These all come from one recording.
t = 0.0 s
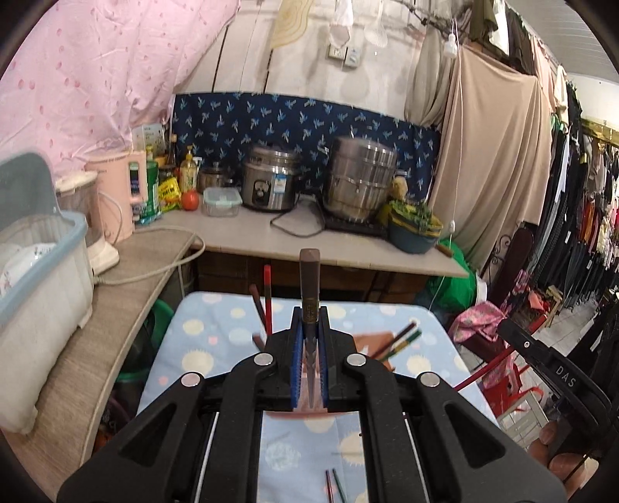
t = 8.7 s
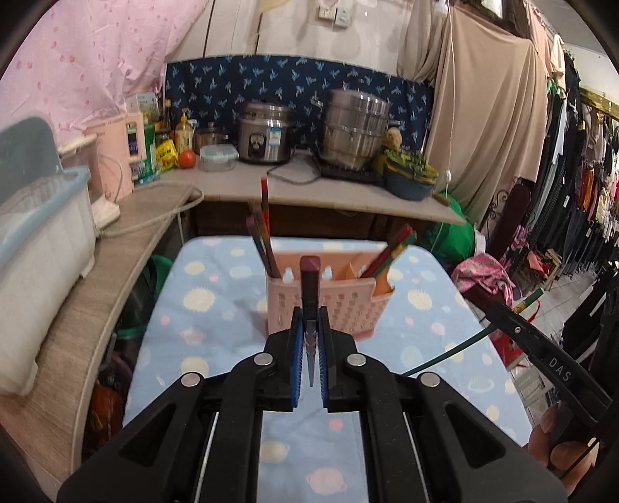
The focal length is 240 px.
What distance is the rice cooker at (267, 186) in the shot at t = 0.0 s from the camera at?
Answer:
Roughly 89.8 cm.
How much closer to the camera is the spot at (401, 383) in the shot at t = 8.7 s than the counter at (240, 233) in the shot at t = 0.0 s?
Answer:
70.7 cm.
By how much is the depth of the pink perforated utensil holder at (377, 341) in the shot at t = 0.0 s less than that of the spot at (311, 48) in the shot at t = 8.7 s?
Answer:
59.0 cm.
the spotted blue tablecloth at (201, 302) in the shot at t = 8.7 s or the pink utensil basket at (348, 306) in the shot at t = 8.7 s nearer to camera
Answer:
The pink utensil basket.
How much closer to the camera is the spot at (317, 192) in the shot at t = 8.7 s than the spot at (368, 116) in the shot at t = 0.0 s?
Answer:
25.1 cm.
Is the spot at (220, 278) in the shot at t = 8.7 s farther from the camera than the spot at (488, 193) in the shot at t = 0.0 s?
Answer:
No.
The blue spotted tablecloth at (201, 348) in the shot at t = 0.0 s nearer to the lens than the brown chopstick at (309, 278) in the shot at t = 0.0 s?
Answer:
No.
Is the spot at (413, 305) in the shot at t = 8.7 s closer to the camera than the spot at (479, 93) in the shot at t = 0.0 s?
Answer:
Yes.
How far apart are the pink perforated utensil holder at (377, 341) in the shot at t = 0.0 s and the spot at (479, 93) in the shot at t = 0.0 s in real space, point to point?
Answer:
Roughly 138.9 cm.
